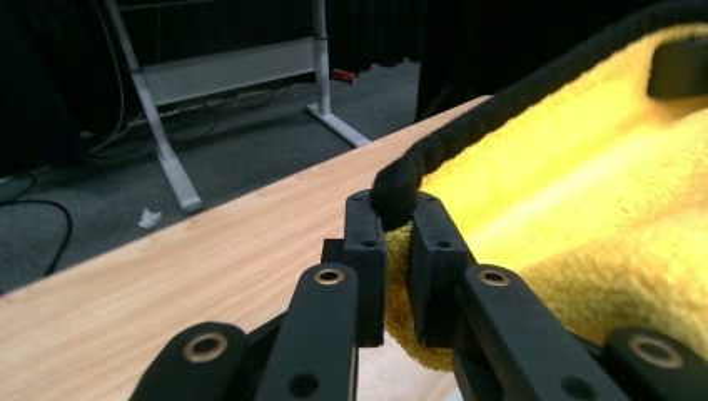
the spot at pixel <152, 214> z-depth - 123.3 cm.
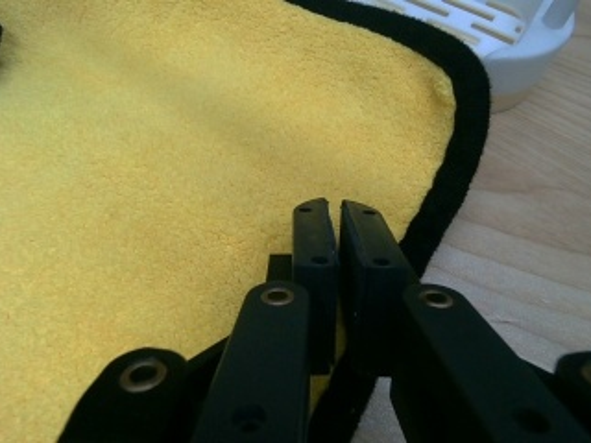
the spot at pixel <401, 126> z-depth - 11.3 cm.
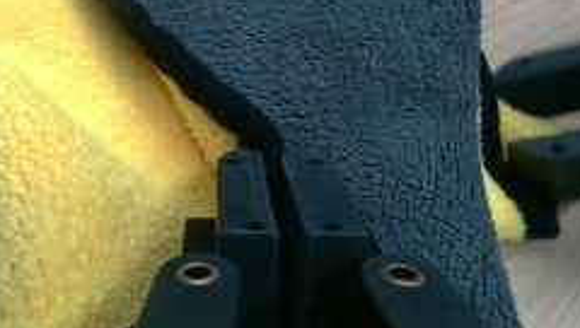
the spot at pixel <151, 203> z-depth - 10.6 cm.
